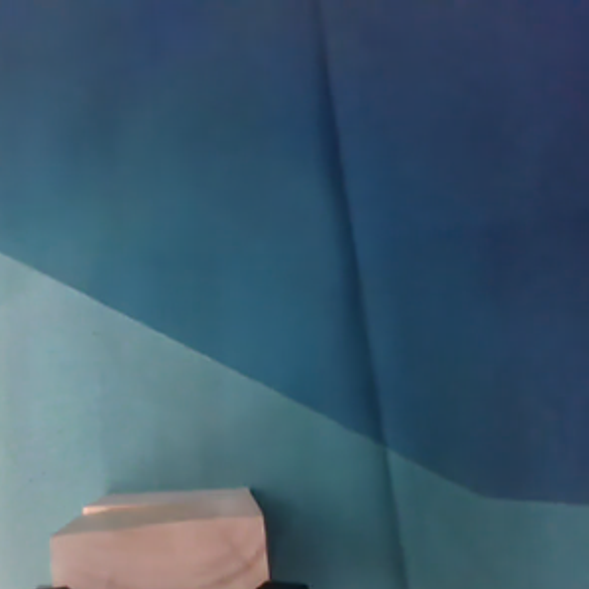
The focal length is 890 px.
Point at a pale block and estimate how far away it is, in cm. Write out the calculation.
Position in the image: (161, 556)
Edge pixels: (53, 566), (267, 558)
Size in pixels = sqrt((267 - 53)**2 + (566 - 558)**2) = 214 px
Actual size ~ 5.0 cm
Distance = focal length * actual size / size in pixels = 890 * 5.0 / 214 = 20.8 cm
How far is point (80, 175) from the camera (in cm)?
37.6
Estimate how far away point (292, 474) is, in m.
0.359
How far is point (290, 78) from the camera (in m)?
0.373
